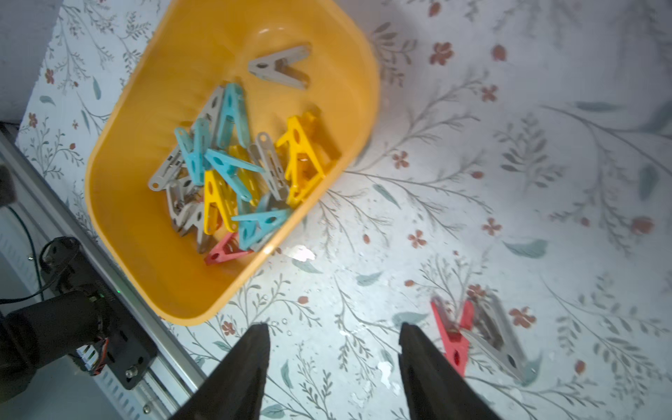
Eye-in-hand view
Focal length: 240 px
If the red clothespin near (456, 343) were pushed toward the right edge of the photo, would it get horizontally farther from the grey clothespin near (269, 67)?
yes
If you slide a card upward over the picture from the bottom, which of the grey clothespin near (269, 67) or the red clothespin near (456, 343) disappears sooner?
the red clothespin
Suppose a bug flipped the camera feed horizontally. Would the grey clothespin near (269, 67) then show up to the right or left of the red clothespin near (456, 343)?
right
